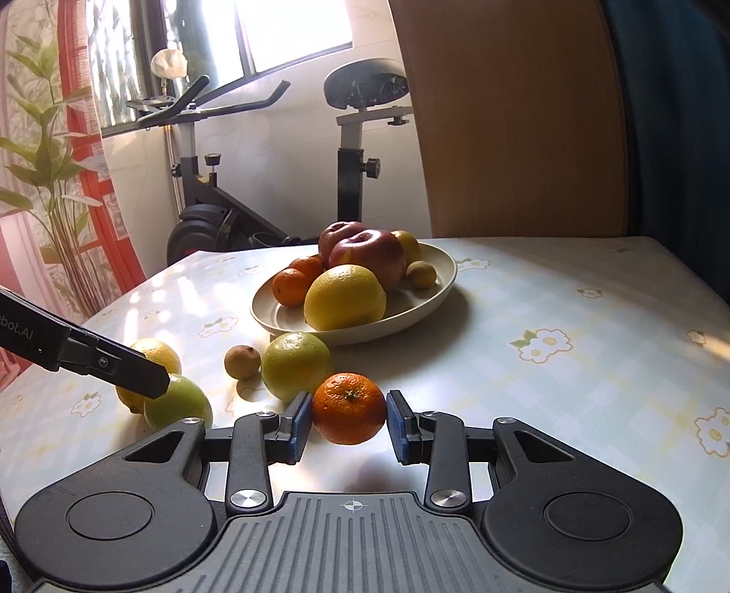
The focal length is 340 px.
Pixel <503, 144> sits 39.2 cm from the camera.
The difference in camera distance, pixel <347, 159> minus pixel <469, 391>, is 60.7 cm.
The vector from pixel <488, 425> to pixel <347, 159> has a length of 78.8 cm.
For pixel <125, 121> versus pixel <640, 375>, closer to the camera is pixel <640, 375>.
Looking at pixel <184, 80> and pixel <488, 425>, the camera sits closer to pixel <488, 425>.
